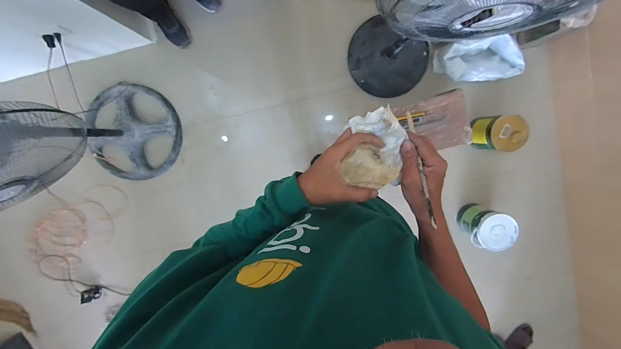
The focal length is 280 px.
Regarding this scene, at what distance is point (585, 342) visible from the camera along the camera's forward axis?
5.092 feet

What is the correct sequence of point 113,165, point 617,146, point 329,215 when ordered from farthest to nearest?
point 113,165
point 617,146
point 329,215

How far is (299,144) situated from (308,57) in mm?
441

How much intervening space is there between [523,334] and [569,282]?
38.2 cm

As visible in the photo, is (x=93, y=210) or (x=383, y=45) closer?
(x=383, y=45)

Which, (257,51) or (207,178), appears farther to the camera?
(207,178)

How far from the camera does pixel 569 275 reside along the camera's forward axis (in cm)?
151.1

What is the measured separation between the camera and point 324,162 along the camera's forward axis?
1.297ft

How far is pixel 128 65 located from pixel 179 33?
1.398 feet

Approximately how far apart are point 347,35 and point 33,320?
254.4 cm

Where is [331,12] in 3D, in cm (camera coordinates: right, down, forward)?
(10.0, -76.1, 129.9)

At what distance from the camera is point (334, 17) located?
51.44 inches

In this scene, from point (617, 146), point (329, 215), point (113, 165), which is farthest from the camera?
point (113, 165)

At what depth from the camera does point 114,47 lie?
1.30 meters

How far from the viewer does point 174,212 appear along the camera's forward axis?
1578 millimetres

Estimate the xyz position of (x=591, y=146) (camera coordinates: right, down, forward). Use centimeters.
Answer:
(132.1, -13.3, 130.6)

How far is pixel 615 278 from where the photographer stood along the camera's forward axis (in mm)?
1351

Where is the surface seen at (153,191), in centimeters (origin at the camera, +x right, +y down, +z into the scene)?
(-87.2, 9.7, 153.7)

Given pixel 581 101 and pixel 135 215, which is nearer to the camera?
pixel 581 101

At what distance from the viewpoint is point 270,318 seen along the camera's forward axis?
8.38 inches

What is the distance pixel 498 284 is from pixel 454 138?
0.94 metres

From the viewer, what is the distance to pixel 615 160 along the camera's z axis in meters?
1.21

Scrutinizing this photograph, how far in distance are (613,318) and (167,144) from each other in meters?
2.44
